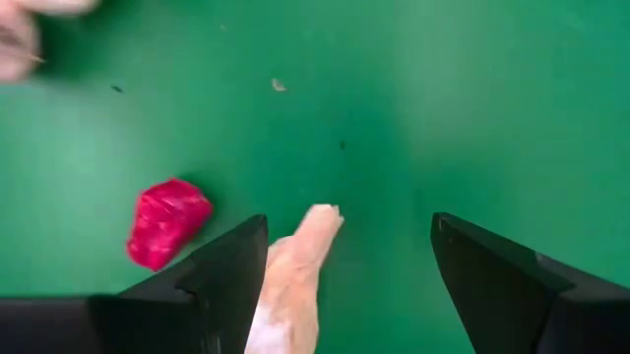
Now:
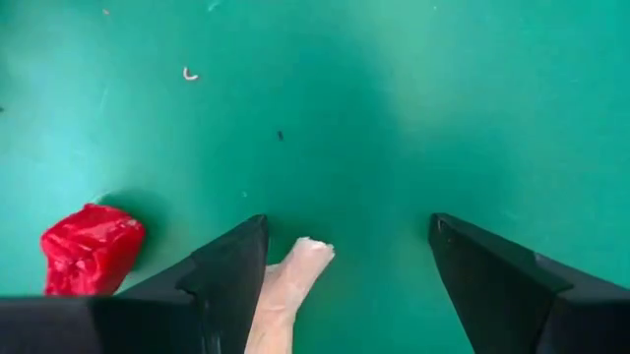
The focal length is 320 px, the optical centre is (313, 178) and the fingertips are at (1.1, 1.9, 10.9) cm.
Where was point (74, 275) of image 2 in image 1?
[155, 233]
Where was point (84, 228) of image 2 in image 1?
[167, 197]
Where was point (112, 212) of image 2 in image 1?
[189, 188]
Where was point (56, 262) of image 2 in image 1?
[143, 219]
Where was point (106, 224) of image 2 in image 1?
[183, 197]
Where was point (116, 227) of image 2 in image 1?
[191, 200]
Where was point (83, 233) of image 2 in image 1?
[166, 200]
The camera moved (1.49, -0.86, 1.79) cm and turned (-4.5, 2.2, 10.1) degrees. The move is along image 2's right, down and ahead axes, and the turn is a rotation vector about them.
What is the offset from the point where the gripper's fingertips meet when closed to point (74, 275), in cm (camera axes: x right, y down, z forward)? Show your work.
In image 1: (155, 233)
Lens distortion: small
Corrected for the turn = (155, 233) rotated by (4.5, -2.2, -10.1) degrees = (152, 236)
Disparity in x = 152 − 74 = 78 px
Pixels from centre = 152 − 313 = -161 px
Depth = (focal length × move right − pixels from centre × move ahead) ÷ disparity = (320 × 1.49 − (-161) × 1.79) ÷ 78 = (476.8 − (-288.19)) ÷ 78 = 764.99 ÷ 78 = 9.8 cm
Right of the camera = (x − centre x) × depth ÷ focal length = (74 − 313) × 9.8 ÷ 320 = -7.3 cm
Down from the camera = (y − centre y) × depth ÷ focal length = (275 − 178) × 9.8 ÷ 320 = 3.0 cm
From the fingertips = (right, down, depth) − fingertips = (-7.3, 3.0, 9.8) − (1.1, 1.9, 10.9) = (-8.4, 1.1, -1.1) cm
Between the fingers? no
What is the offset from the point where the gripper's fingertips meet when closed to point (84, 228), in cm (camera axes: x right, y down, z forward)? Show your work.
In image 1: (167, 197)
Lens distortion: small
Corrected for the turn = (167, 197) rotated by (4.5, -2.2, -10.1) degrees = (156, 199)
Disparity in x = 156 − 84 = 72 px
Pixels from centre = 156 − 313 = -157 px
Depth = (focal length × move right − pixels from centre × move ahead) ÷ disparity = (320 × 1.49 − (-157) × 1.79) ÷ 72 = (476.8 − (-281.03)) ÷ 72 = 757.83 ÷ 72 = 10.5 cm
Right of the camera = (x − centre x) × depth ÷ focal length = (84 − 313) × 10.5 ÷ 320 = -7.5 cm
Down from the camera = (y − centre y) × depth ÷ focal length = (228 − 178) × 10.5 ÷ 320 = 1.6 cm
From the fingertips = (right, down, depth) − fingertips = (-7.5, 1.6, 10.5) − (1.1, 1.9, 10.9) = (-8.6, -0.3, -0.4) cm
Between the fingers? no
